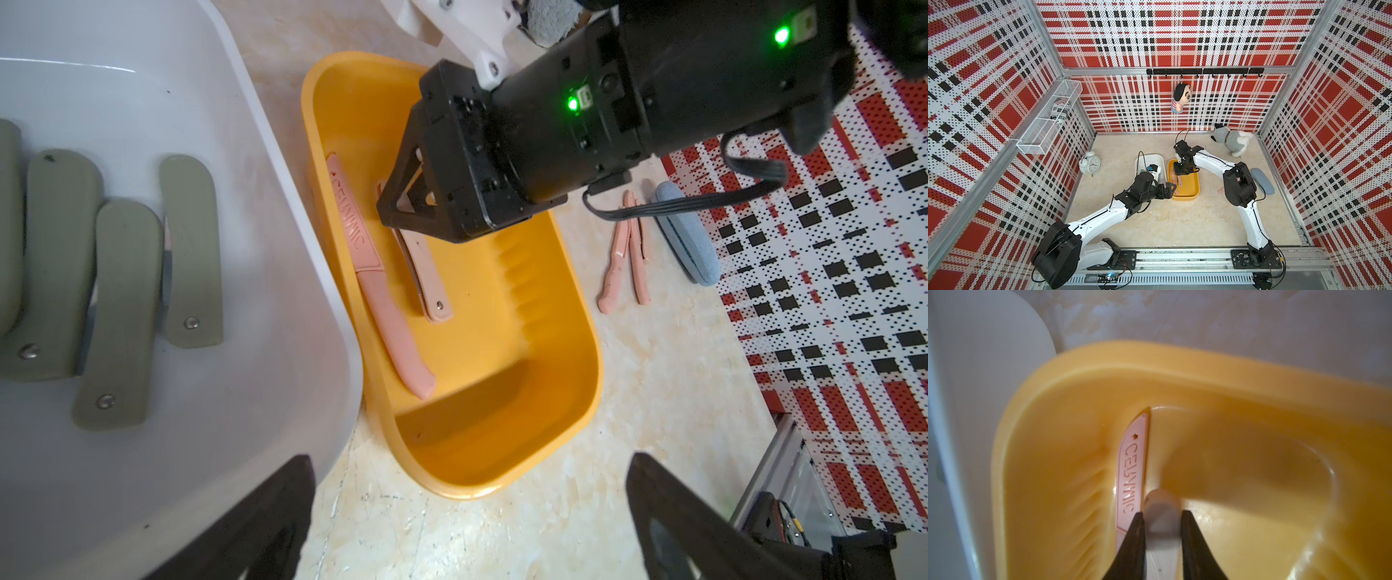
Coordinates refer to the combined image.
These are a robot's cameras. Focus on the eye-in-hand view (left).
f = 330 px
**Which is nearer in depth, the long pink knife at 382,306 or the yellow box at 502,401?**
The long pink knife.

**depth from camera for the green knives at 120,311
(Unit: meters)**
0.148 m.

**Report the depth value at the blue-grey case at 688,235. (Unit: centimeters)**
46.4 cm.

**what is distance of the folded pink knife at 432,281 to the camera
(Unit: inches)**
9.0 in.

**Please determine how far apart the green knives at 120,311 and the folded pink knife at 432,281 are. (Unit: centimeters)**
15.7 cm.

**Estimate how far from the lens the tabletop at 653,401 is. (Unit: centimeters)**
35.5 cm.

